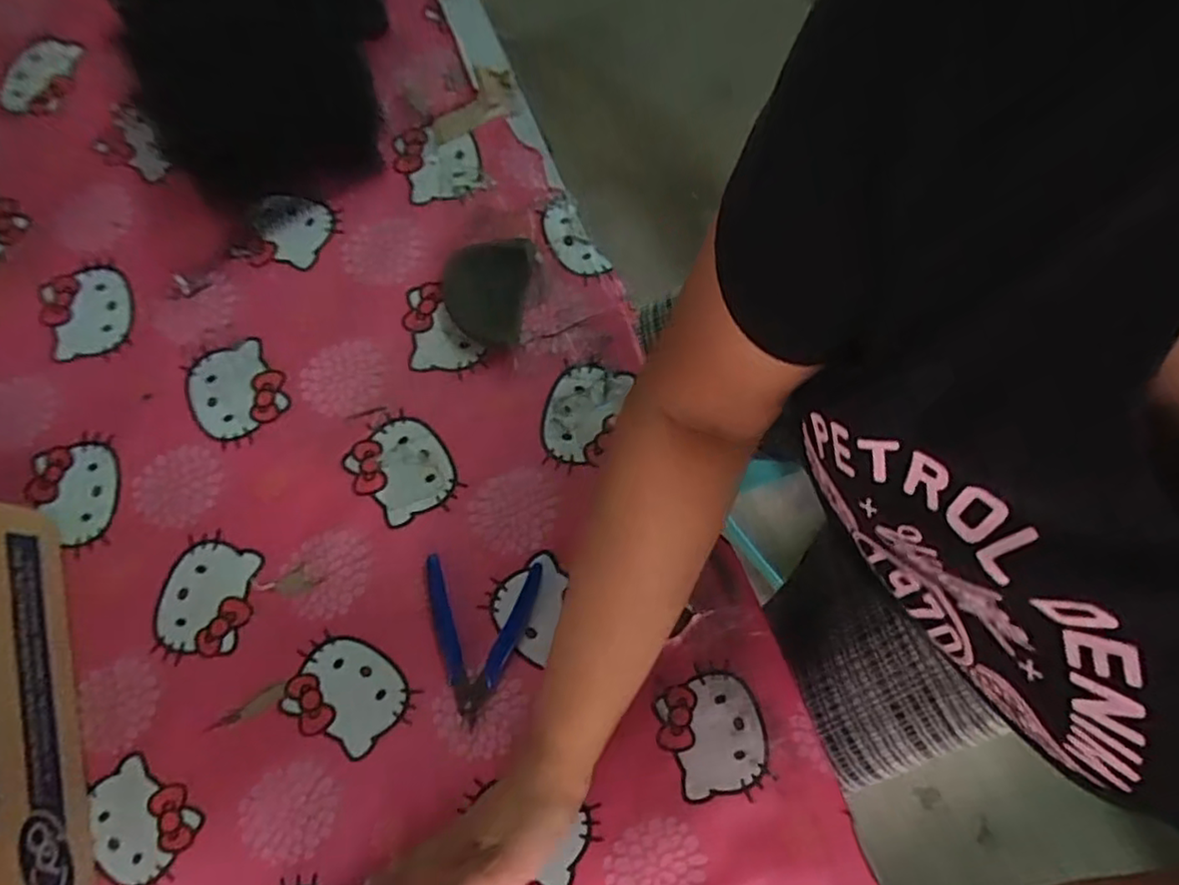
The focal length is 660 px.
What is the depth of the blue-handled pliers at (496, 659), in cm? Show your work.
Edge pixels: (430, 554), (472, 724)
Real size parallel to the image plane ≈ 12.8 cm
Apparent size = √((472 - 430)² + (724 - 554)²) = 175 px
Depth = focal length · real size / apparent size = 660 · 12.8 / 175 = 48.3 cm
